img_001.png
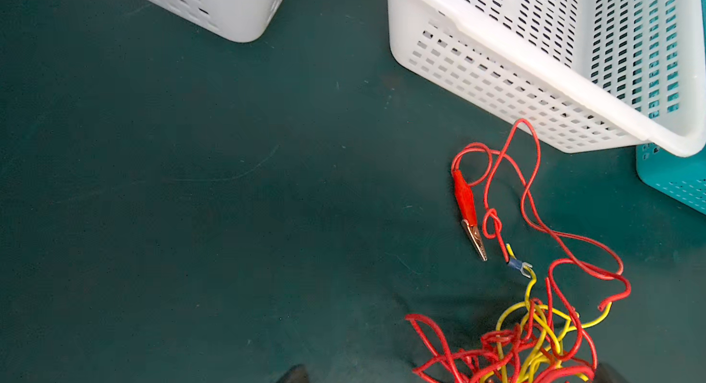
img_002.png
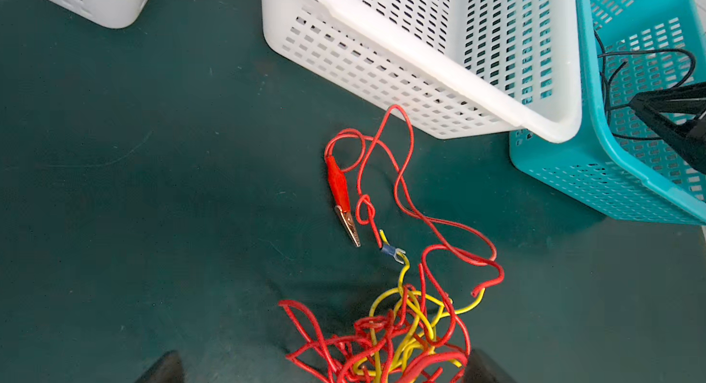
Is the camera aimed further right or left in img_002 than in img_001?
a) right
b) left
a
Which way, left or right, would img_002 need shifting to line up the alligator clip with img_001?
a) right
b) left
a
